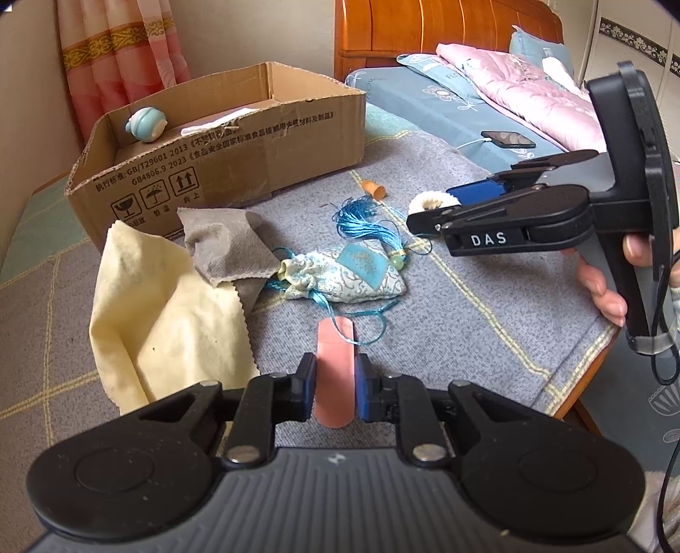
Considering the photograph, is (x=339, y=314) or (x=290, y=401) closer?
(x=290, y=401)

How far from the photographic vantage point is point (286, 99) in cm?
37.4

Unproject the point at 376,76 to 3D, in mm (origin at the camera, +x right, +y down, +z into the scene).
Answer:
(141, -741, 938)

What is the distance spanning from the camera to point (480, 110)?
0.773 m

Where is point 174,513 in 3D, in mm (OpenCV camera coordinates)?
(-29, 40, 39)

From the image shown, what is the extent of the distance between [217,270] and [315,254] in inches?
2.33

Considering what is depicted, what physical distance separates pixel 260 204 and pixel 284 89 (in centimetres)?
22.5

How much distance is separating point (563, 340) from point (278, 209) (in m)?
0.239

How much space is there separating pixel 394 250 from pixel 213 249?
4.81 inches

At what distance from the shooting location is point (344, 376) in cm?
15.3

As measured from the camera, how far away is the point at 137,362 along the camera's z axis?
0.500 feet

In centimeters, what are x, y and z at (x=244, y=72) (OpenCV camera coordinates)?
(-13.1, -30.5, 36.3)

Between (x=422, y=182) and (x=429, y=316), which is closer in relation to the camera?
(x=429, y=316)

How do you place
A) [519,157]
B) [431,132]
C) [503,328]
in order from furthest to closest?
1. [431,132]
2. [519,157]
3. [503,328]

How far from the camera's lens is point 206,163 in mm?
206

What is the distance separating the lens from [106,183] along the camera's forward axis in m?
0.167

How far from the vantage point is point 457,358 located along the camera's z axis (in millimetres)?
172

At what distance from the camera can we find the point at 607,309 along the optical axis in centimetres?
14.9

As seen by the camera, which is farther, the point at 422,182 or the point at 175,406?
the point at 422,182

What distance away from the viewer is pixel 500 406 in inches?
2.95

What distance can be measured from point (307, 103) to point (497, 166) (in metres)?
0.569

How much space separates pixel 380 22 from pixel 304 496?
1359mm

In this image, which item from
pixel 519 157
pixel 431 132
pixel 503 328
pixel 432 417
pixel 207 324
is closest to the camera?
pixel 432 417
